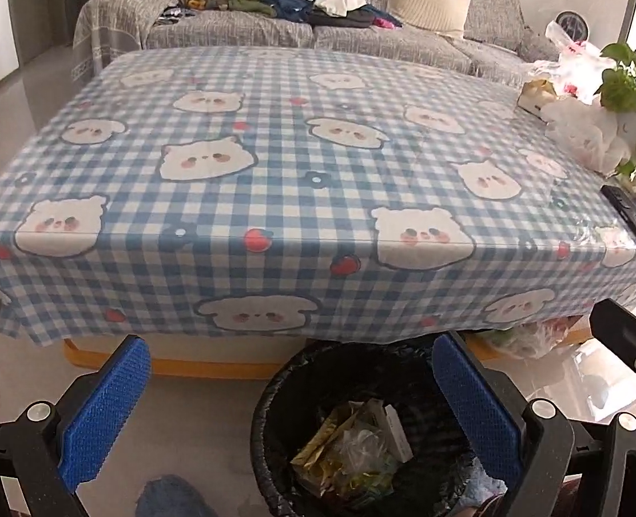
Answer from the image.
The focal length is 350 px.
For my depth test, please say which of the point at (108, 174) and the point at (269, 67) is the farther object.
the point at (269, 67)
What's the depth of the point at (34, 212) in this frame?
about 0.267 m
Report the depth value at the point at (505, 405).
about 0.074 m
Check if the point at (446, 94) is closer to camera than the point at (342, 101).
nope
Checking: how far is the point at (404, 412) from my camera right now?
about 0.502 m
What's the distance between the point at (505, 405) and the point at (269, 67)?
about 0.651 m
